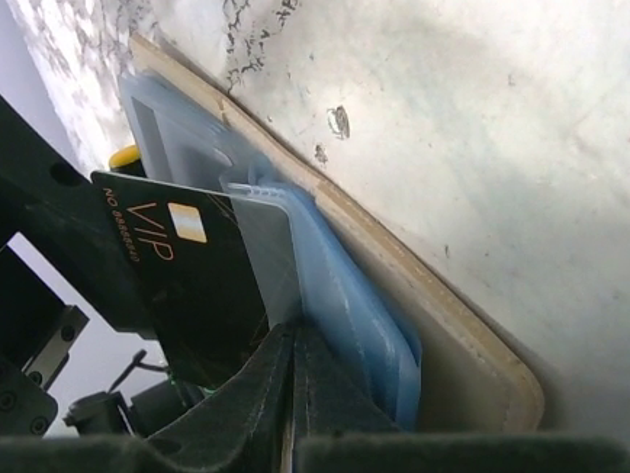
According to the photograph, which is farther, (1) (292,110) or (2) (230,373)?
(2) (230,373)

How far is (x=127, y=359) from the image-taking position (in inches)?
35.75

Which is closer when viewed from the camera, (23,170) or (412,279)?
(412,279)

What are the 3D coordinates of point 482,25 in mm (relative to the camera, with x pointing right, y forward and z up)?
(19, 64, 23)

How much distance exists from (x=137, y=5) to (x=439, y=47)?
0.477 feet

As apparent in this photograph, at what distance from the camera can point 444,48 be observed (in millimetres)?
70

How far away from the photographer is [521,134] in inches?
2.55

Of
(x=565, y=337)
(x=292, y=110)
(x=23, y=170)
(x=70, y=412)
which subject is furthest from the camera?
(x=70, y=412)

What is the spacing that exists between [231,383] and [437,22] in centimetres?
6.7

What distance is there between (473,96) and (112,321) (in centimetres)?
16.5

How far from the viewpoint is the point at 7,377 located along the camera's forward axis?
0.175 meters

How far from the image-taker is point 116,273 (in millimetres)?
174

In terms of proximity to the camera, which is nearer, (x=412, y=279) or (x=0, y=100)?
(x=412, y=279)

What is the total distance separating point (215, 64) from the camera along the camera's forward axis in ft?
0.471

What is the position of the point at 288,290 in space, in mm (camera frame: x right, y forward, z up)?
(-7, 139, -13)

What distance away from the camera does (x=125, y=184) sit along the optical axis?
138 millimetres

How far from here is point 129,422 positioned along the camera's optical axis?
24.01 inches

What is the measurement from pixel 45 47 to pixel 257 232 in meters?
0.465

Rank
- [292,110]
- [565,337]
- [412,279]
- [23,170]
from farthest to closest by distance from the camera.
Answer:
[23,170], [292,110], [412,279], [565,337]

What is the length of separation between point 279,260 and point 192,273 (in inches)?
1.22

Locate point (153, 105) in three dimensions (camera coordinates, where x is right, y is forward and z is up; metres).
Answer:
(-0.045, 0.160, 0.036)

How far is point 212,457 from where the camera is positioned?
67mm

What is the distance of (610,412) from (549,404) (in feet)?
0.035
